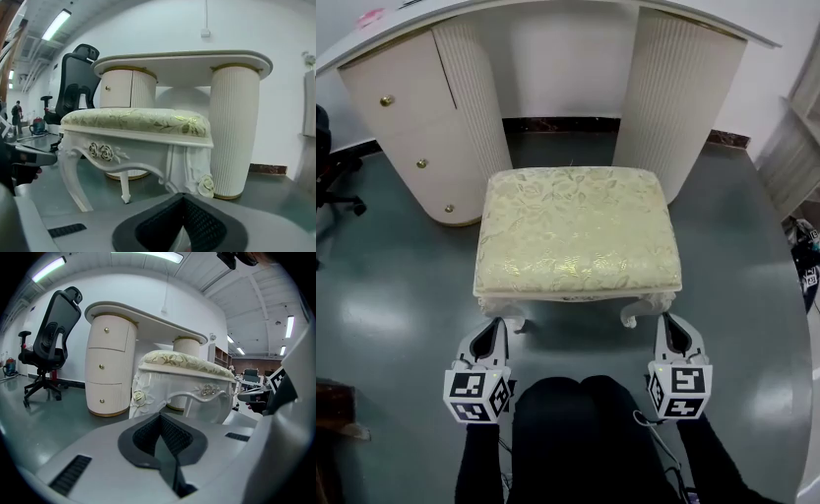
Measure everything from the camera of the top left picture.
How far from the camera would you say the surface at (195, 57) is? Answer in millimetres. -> ~504 millimetres
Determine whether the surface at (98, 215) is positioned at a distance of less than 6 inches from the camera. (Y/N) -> Y
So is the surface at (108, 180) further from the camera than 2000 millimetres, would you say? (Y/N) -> N
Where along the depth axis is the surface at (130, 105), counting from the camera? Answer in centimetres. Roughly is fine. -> ~69 centimetres
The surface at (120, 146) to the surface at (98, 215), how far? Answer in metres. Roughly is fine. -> ~0.13 metres
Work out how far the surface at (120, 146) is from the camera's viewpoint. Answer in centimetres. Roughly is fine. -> ~19 centimetres
